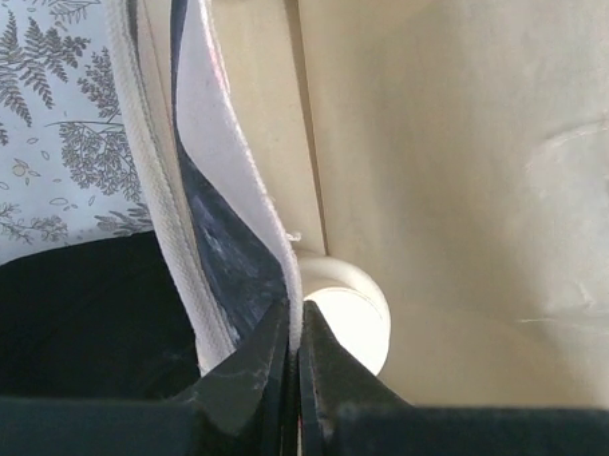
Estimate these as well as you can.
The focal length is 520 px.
Let me know the depth of the spot at pixel (356,79). Measure in inches. No need to be exact.

~13 in.

What depth would a depth sensor at the camera report for the spot at pixel (23,19), in inches? No need to be exact.

~14 in.

How far does the spot at pixel (408,50) lie from the point of view of this shot, in inches? No need to be exact.

~11 in.

Report the point-to-point distance between the spot at pixel (408,50) and the spot at pixel (60,215). Measure in inches. No need to be exact.

~10 in.

